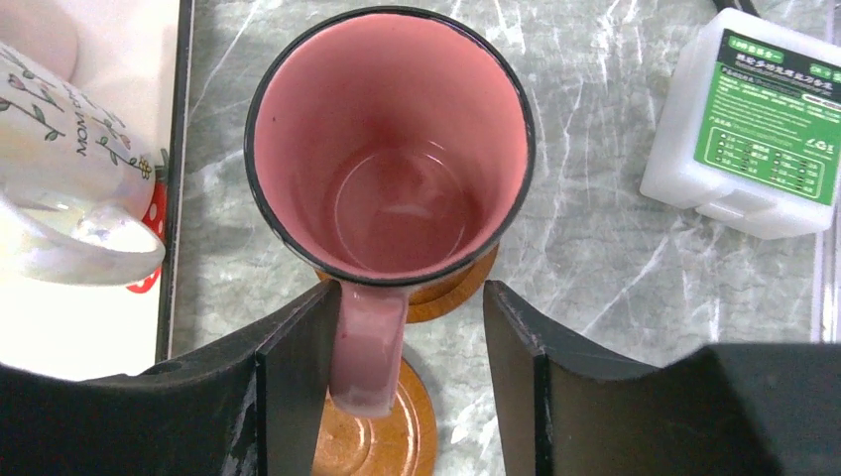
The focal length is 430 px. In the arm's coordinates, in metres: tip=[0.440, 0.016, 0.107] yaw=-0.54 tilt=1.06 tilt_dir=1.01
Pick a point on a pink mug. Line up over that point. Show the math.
Pink mug: pixel (390, 124)
Going straight down, the gripper lands at: (411, 290)
Offset right in the picture ≈ -0.009 m
Offset up in the picture ≈ 0.065 m
Picture right, in the arm's axes = (cos(yaw), sin(yaw)) = (cos(-0.54), sin(-0.54)) = (0.858, -0.514)
Picture up, in the arm's axes = (-sin(yaw), cos(yaw)) = (0.514, 0.858)
Move = offset right × picture right + offset up × picture up = -0.009 × (0.858, -0.514) + 0.065 × (0.514, 0.858) = (0.026, 0.060) m
Goal = tip + move = (0.440, 0.016) + (0.026, 0.060) = (0.466, 0.076) m
Distance to move = √(0.026² + 0.060²) = 0.065 m
Lined up before the move (within 0.02 m)? 0.065 ≥ 0.02, so no
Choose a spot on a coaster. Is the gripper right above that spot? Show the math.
Coaster: pixel (387, 445)
Going straight down, the gripper lands at: (411, 290)
Offset right in the picture ≈ -0.014 m
Offset up in the picture ≈ -0.075 m
Picture right, in the arm's axes = (cos(yaw), sin(yaw)) = (cos(-0.54), sin(-0.54)) = (0.858, -0.514)
Picture up, in the arm's axes = (-sin(yaw), cos(yaw)) = (0.514, 0.858)
Move = offset right × picture right + offset up × picture up = -0.014 × (0.858, -0.514) + (-0.075) × (0.514, 0.858) = (-0.051, -0.057) m
Goal = tip + move = (0.440, 0.016) + (-0.051, -0.057) = (0.389, -0.041) m
Distance to move = √((-0.051)² + (-0.057)²) = 0.076 m
Lined up (within 0.02 m)? 0.076 ≥ 0.02, so no
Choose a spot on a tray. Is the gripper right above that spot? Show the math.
Tray: pixel (79, 332)
Going straight down, the gripper lands at: (411, 290)
Offset right in the picture ≈ -0.180 m
Offset up in the picture ≈ -0.016 m
Picture right, in the arm's axes = (cos(yaw), sin(yaw)) = (cos(-0.54), sin(-0.54)) = (0.858, -0.514)
Picture up, in the arm's axes = (-sin(yaw), cos(yaw)) = (0.514, 0.858)
Move = offset right × picture right + offset up × picture up = -0.180 × (0.858, -0.514) + (-0.016) × (0.514, 0.858) = (-0.163, 0.079) m
Goal = tip + move = (0.440, 0.016) + (-0.163, 0.079) = (0.277, 0.095) m
Distance to move = √((-0.163)² + 0.079²) = 0.181 m
Lined up (within 0.02 m)? 0.181 ≥ 0.02, so no
